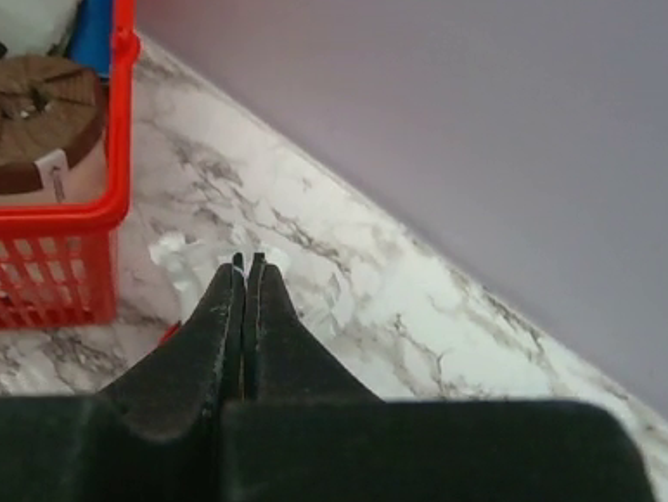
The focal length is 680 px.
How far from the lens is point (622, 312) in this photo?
1.962ft

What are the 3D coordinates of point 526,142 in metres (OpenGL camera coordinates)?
(0.150, 0.085, -0.540)

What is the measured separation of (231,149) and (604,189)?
0.378 meters

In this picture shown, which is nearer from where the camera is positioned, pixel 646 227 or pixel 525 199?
pixel 646 227

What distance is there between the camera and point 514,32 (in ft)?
1.569

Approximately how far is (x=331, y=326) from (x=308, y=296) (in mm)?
37

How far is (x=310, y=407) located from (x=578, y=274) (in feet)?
1.981

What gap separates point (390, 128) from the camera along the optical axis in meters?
0.632

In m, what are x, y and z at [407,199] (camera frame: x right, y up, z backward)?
(0.072, 0.052, -0.686)

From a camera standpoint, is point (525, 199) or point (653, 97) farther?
point (525, 199)

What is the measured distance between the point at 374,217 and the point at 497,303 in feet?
0.483

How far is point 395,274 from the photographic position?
0.679m

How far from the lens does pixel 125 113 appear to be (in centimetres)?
42.5

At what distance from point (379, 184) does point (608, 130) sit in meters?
0.260

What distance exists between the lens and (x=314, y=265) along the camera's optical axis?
2.196ft

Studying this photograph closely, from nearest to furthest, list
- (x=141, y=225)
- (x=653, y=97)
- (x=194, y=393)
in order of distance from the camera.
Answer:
(x=194, y=393) < (x=653, y=97) < (x=141, y=225)

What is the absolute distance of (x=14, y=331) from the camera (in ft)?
1.933

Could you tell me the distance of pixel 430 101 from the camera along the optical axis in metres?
0.575

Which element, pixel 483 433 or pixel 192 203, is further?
pixel 192 203

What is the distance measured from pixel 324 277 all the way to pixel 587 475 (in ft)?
2.073

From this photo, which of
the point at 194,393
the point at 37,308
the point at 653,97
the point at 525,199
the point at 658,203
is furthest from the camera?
the point at 525,199

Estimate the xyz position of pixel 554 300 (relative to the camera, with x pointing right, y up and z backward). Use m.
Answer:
(0.201, -0.044, -0.644)

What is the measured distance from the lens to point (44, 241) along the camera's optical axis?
437mm
